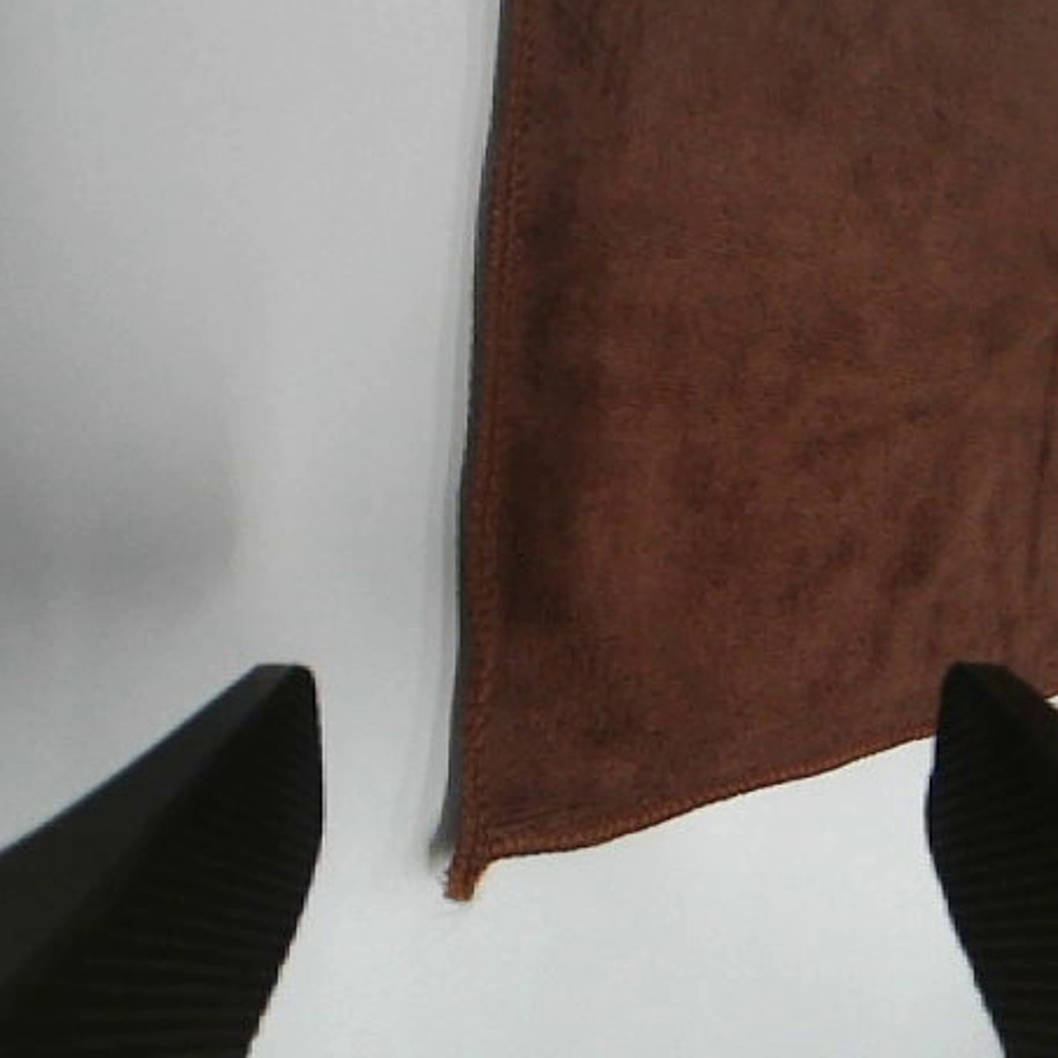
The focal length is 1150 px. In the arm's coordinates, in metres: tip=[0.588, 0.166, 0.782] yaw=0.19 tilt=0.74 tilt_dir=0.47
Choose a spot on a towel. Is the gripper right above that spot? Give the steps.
Towel: pixel (867, 356)
Where the gripper would land: (342, 607)
Error right in the picture ≈ 0.130 m
Error up in the picture ≈ 0.029 m
Picture right, in the arm's axes = (cos(yaw), sin(yaw)) = (cos(0.19), sin(0.19)) = (0.982, 0.189)
Picture up, in the arm's axes = (-sin(yaw), cos(yaw)) = (-0.189, 0.982)
Move = error right * picture right + error up * picture up = 0.130 * (0.982, 0.189) + 0.029 * (-0.189, 0.982) = (0.122, 0.053) m
Goal = tip + move = (0.588, 0.166) + (0.122, 0.053) = (0.710, 0.219) m
Length of the move = sqrt(0.122^2 + 0.053^2) = 0.133 m
Lined up (within 0.02 m)? 0.133 >= 0.02, so no
